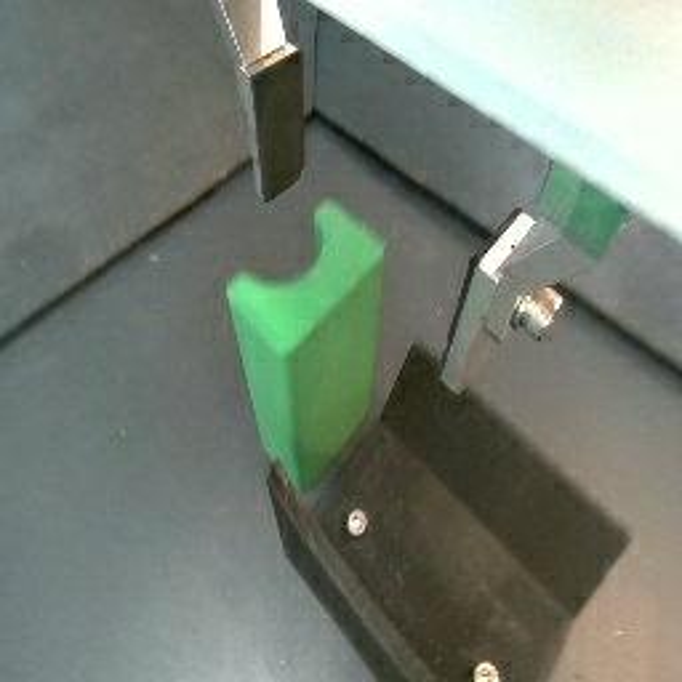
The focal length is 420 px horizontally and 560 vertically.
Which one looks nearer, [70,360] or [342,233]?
[342,233]

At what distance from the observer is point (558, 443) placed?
0.244 meters

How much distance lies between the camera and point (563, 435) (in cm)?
24.6

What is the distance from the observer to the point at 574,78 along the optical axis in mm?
62

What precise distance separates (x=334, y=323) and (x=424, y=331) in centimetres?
13.0

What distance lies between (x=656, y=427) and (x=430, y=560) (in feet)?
0.517

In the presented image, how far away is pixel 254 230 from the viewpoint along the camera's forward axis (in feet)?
1.077

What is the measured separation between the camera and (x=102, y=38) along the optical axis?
0.971ft

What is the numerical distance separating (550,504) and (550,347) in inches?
4.09

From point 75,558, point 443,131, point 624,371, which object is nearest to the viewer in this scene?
point 75,558

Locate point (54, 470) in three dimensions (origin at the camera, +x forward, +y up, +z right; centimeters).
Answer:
(23.7, -5.4, -16.0)

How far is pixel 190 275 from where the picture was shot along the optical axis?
12.06 inches

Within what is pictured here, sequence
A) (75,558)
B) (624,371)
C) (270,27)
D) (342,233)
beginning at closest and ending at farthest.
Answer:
(270,27)
(342,233)
(75,558)
(624,371)

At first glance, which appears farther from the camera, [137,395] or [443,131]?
[443,131]

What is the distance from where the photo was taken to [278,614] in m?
0.203

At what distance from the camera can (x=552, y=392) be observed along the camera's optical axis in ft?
0.852

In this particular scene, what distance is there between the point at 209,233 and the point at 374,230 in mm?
130

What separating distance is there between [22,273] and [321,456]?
0.739 feet

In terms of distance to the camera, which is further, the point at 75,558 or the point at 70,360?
the point at 70,360

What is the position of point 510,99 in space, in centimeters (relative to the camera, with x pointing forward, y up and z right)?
(6.8, 3.0, 2.9)

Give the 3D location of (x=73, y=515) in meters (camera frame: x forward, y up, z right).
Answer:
(0.226, -0.070, -0.142)

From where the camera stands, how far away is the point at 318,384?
0.595 ft

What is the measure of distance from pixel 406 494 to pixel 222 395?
0.393ft
